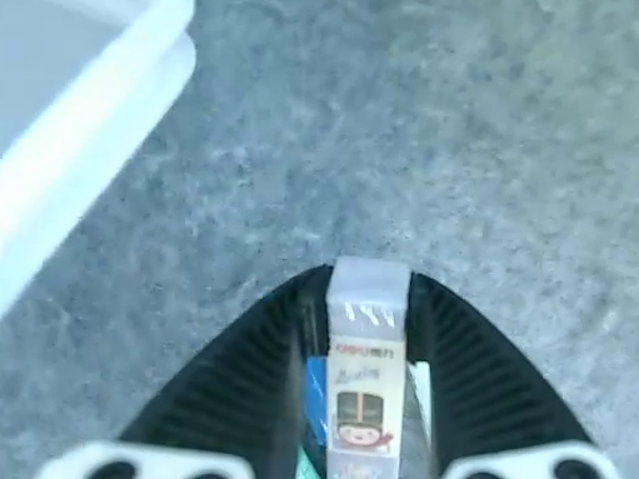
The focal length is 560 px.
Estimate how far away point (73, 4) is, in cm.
16.5
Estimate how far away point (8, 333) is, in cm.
18.4
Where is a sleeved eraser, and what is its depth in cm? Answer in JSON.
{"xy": [364, 393], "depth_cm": 12.3}
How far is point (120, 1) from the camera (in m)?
0.164
